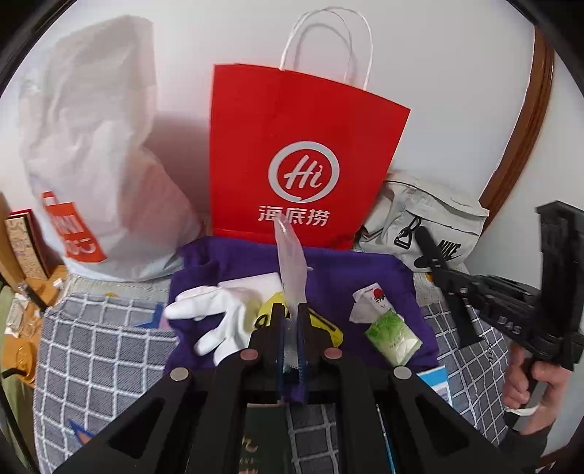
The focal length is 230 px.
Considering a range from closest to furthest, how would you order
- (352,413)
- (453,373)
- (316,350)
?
(352,413) < (316,350) < (453,373)

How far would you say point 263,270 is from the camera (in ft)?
1.084

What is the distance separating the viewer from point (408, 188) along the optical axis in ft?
1.028

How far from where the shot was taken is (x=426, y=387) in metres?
0.056

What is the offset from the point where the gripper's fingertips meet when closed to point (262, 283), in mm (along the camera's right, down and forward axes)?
(-33, 2, 150)

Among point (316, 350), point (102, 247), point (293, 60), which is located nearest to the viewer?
point (316, 350)

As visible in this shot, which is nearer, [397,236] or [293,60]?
[293,60]

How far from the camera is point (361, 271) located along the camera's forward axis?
0.367 m

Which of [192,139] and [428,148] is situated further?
[428,148]

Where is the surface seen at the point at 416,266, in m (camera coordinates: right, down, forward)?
(0.253, 0.025, 0.393)

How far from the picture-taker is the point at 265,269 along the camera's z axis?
33.1 centimetres

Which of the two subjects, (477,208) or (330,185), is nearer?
(330,185)

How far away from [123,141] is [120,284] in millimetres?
220

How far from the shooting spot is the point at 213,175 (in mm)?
247

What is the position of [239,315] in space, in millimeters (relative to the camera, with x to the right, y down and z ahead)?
(-50, 64, 220)

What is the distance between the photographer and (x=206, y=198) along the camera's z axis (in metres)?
0.366

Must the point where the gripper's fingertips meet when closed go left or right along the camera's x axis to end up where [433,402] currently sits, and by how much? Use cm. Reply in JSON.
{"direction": "right", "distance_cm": 4.7}

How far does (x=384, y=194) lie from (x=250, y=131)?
0.809 feet

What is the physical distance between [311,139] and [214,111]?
109 millimetres

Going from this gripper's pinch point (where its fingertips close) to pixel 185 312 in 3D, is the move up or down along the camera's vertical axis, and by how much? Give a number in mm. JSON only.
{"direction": "down", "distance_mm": 27}

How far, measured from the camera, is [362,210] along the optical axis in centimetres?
31.1

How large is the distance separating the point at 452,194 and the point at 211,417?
49.5cm

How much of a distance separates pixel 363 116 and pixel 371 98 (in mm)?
25

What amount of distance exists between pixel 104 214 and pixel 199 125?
0.685 feet

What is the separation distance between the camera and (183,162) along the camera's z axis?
321 mm

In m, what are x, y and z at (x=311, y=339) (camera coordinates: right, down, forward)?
(0.010, 0.037, 0.091)

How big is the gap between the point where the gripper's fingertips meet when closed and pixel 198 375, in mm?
70
